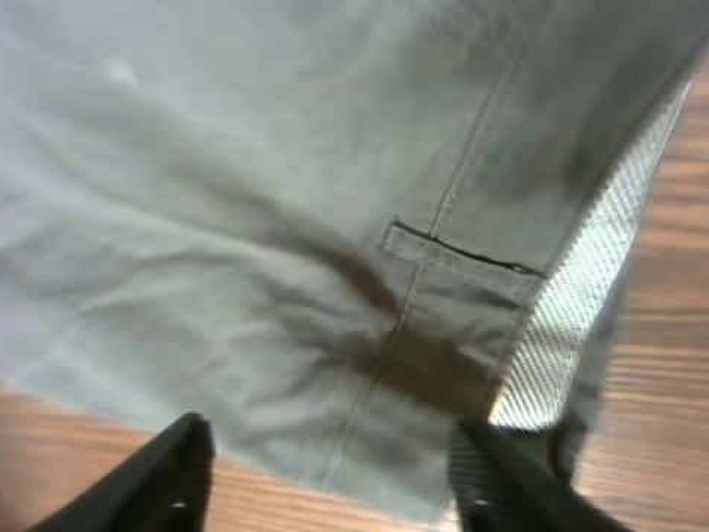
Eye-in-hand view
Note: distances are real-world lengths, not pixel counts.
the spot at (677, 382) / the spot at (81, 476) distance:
36 centimetres.
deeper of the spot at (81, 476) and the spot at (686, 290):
The spot at (81, 476).
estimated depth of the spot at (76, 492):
34 centimetres.
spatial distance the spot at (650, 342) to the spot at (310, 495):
18 centimetres.
